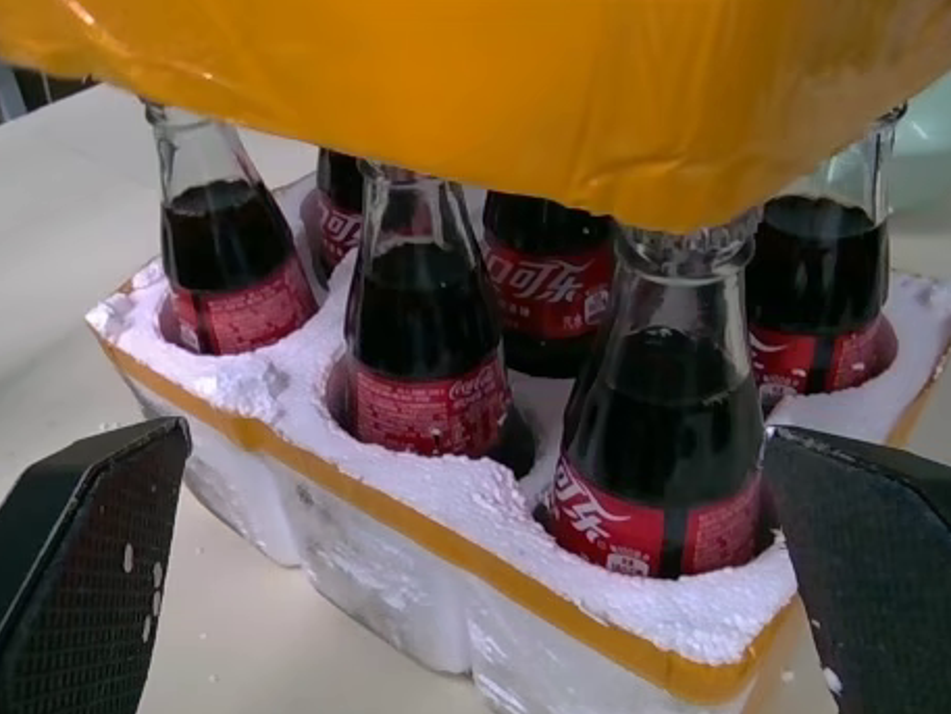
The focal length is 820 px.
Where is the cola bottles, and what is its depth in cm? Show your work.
Pixel: (417, 354)
Edges: (415, 452), (463, 198)
Apparent size = √((463 − 415)² + (452 − 198)²) = 258 px
Actual size ≈ 7.6 cm
Depth = focal length × actual size ÷ apparent size = 820 × 7.6 ÷ 258 = 24.2 cm
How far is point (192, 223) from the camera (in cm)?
27.9
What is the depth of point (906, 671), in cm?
7.3
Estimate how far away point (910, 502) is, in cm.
7.4
